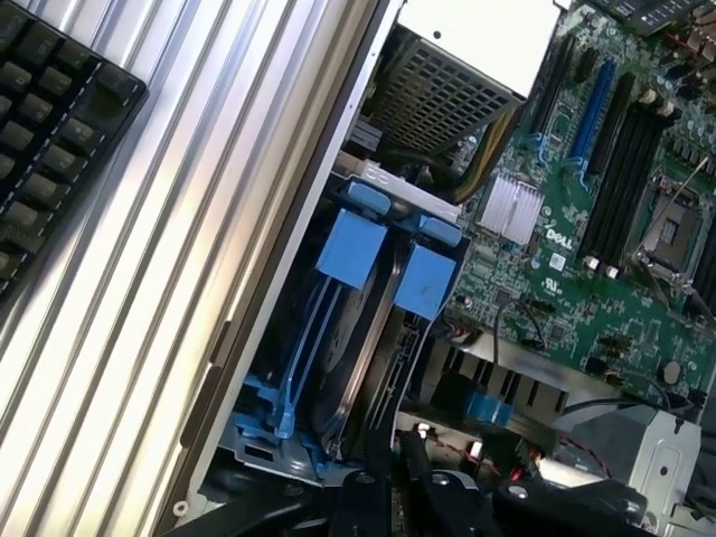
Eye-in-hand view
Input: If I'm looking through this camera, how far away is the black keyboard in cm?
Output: I'd say 24.9 centimeters.
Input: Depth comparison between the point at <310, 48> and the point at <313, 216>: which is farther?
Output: The more distant is the point at <310, 48>.
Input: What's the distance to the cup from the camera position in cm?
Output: This photo doesn't show any cup.
